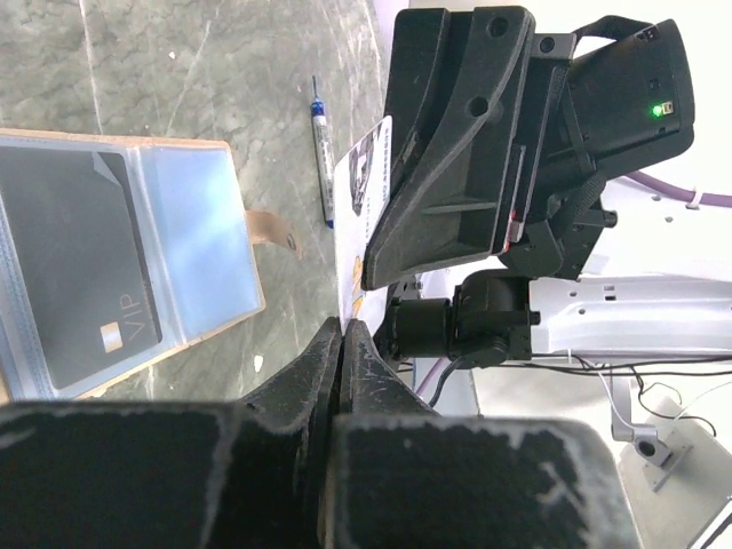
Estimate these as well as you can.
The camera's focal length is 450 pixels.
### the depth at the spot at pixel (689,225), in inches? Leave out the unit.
11.3

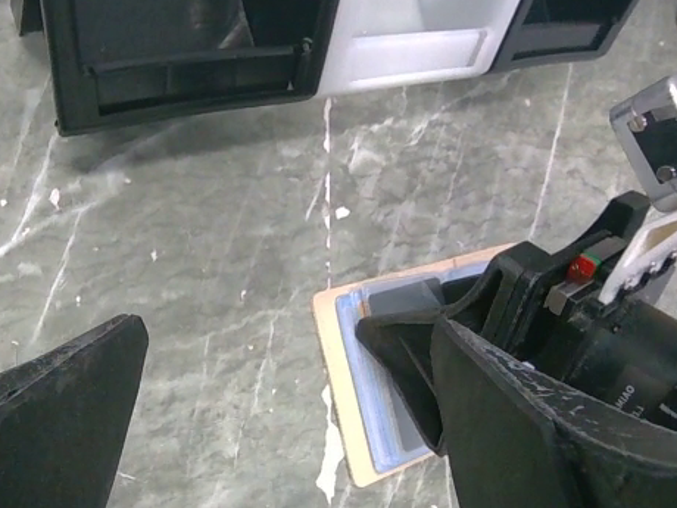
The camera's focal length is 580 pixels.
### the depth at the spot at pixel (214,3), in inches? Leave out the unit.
11.3

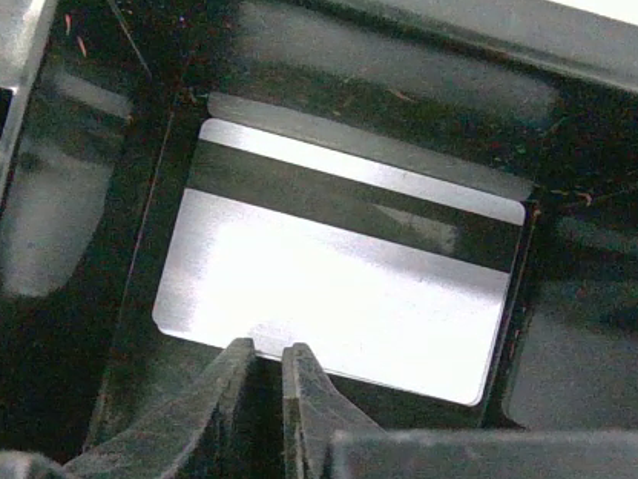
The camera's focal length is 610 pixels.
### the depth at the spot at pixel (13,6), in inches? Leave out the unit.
3.0

